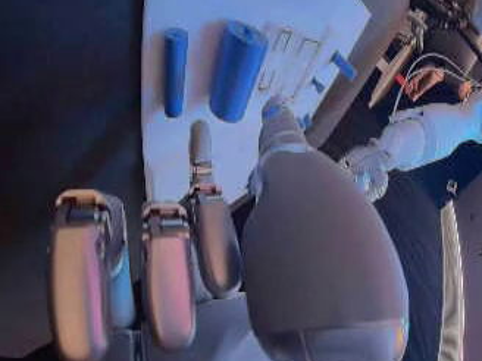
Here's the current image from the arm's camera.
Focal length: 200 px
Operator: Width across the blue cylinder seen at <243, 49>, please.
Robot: 3.0 cm
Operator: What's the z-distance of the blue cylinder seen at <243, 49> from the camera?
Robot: 12.2 cm
